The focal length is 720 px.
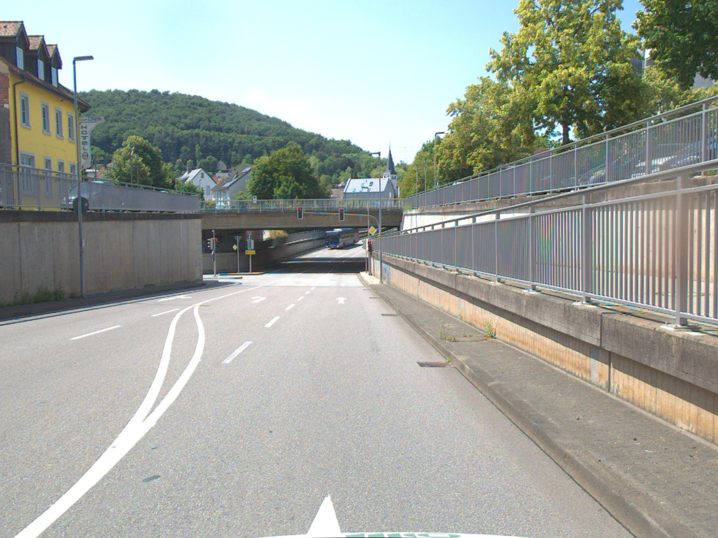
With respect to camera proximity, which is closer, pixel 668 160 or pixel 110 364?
pixel 110 364

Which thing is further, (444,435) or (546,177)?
(546,177)

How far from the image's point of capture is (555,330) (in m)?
9.62

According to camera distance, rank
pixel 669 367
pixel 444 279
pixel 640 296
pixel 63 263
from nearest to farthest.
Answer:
pixel 669 367, pixel 640 296, pixel 444 279, pixel 63 263

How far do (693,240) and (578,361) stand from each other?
304cm

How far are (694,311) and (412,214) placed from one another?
199ft

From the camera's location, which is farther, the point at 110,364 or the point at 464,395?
the point at 110,364

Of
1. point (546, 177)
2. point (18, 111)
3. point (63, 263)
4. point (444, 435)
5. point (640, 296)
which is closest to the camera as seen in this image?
point (444, 435)

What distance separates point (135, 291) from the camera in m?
32.4

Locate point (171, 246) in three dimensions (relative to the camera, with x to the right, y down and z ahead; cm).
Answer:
(-1072, -124, 4146)

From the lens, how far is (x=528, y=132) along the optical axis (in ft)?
105

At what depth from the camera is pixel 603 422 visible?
6.23 metres

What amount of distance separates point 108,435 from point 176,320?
12.0 metres

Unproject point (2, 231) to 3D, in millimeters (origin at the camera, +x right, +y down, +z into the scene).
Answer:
(-10288, -1030, 20991)

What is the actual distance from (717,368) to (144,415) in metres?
5.20

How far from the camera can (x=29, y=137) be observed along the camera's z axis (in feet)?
138

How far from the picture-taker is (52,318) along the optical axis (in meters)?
19.0

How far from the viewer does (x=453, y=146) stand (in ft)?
155

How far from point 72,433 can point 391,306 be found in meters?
18.5

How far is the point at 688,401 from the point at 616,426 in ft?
2.16

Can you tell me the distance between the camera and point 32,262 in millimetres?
23007

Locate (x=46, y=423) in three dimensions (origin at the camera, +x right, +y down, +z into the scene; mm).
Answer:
(-2983, 1402, 6954)

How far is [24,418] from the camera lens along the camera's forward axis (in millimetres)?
7106
